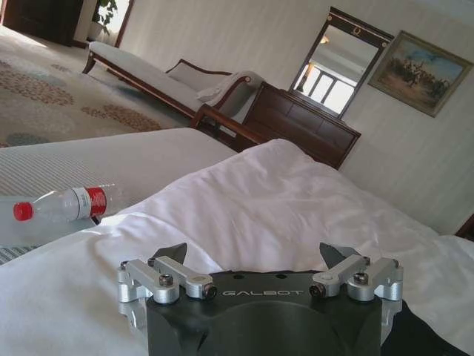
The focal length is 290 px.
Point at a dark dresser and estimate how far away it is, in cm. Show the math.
Pixel: (277, 115)
Edges: (253, 103), (349, 151)
Size in pixels = sqrt((349 - 253)^2 + (151 - 103)^2) = 107 px
Physical size: about 114.5 cm
Distance = focal length * physical size / size in pixels = 290 * 114.5 / 107 = 310.3 cm
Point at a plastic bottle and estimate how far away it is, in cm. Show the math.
Pixel: (71, 204)
Edges: (67, 189), (71, 219)
Size in pixels = sqrt((71 - 67)^2 + (219 - 189)^2) = 30 px
Physical size: about 5.8 cm
Distance = focal length * physical size / size in pixels = 290 * 5.8 / 30 = 56.1 cm
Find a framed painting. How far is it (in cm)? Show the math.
Pixel: (417, 72)
Edges: (385, 56), (454, 91)
Size in pixels = sqrt((454 - 385)^2 + (91 - 56)^2) = 77 px
Physical size: about 80.0 cm
Distance = focal length * physical size / size in pixels = 290 * 80.0 / 77 = 301.3 cm
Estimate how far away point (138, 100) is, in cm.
345.0
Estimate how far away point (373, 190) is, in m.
3.508
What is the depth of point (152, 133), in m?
1.310
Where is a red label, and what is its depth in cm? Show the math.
Pixel: (96, 193)
Edges: (94, 187), (100, 214)
Size in pixels = sqrt((100 - 94)^2 + (214 - 187)^2) = 28 px
Physical size: about 5.6 cm
Distance = focal length * physical size / size in pixels = 290 * 5.6 / 28 = 58.0 cm
